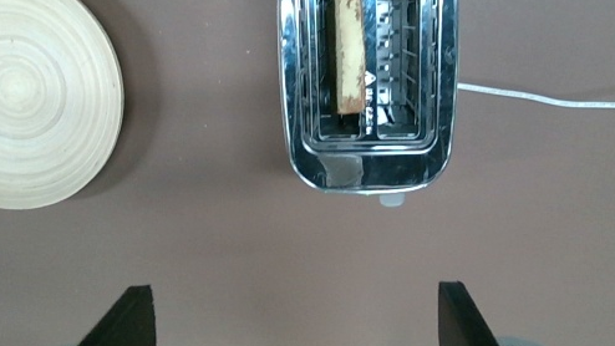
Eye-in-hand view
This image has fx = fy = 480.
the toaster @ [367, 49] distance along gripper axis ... 26.2 centimetres.
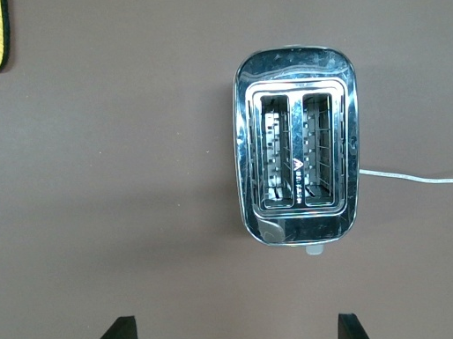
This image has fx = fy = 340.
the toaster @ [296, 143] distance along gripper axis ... 27.2 centimetres.
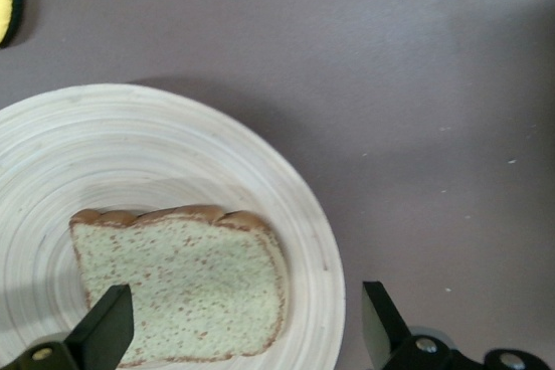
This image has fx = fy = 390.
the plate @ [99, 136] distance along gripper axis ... 9.6 centimetres.
